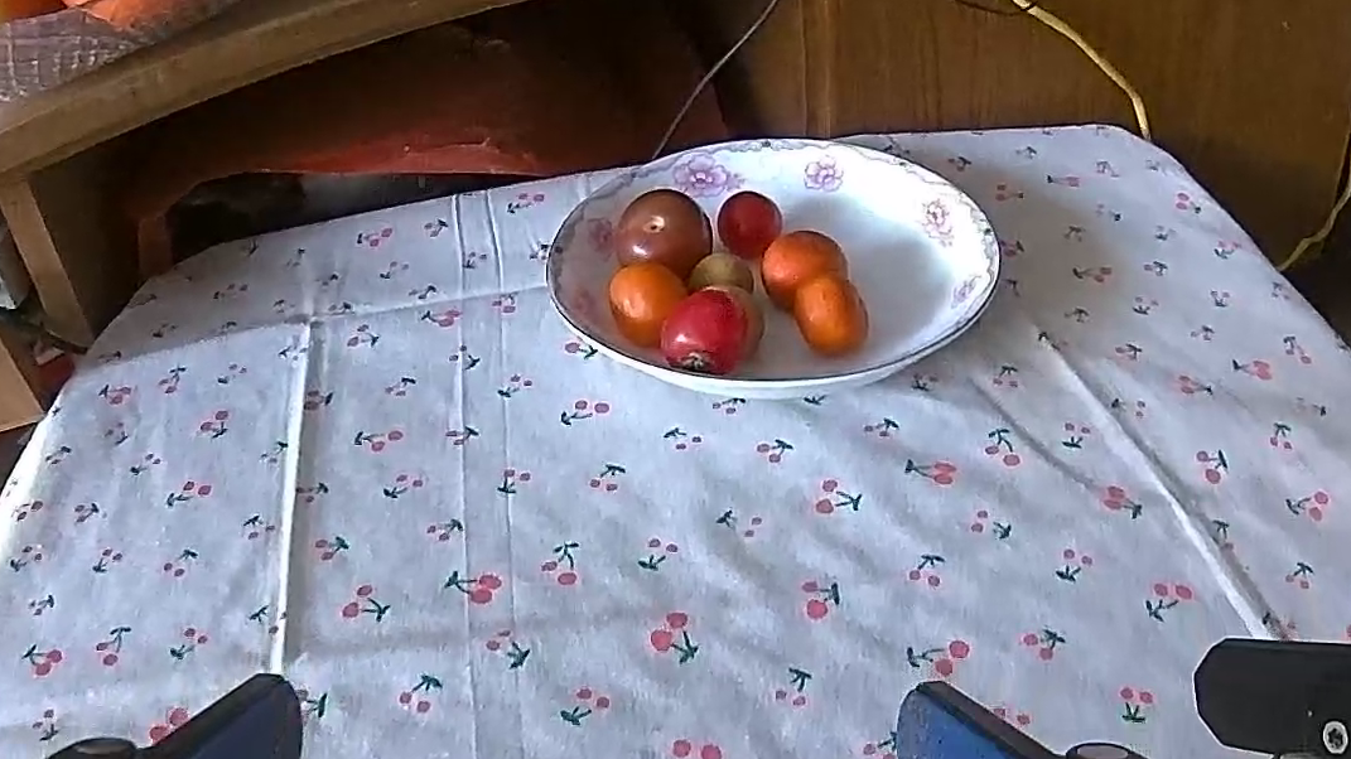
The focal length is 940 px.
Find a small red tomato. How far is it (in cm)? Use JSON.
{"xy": [707, 330], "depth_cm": 31.9}
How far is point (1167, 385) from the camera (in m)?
0.316
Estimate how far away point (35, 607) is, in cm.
30.4
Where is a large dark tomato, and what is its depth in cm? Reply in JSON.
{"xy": [665, 228], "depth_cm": 36.8}
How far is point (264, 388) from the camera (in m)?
0.387
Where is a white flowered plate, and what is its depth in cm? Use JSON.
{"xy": [917, 240], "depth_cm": 38.3}
